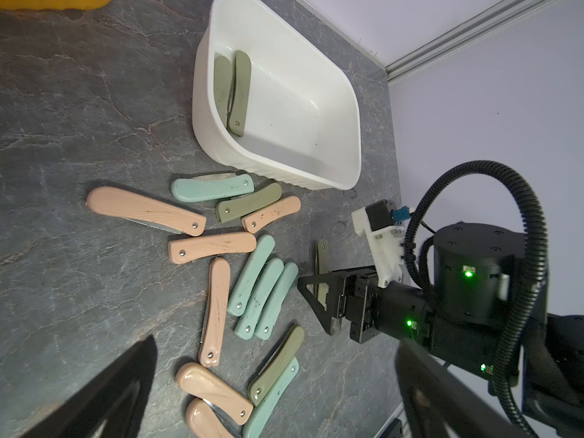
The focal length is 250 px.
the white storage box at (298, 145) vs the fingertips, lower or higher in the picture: higher
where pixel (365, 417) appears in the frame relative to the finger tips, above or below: below
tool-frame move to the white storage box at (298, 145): right: 46 millimeters, up: 9 millimeters and forward: 314 millimeters
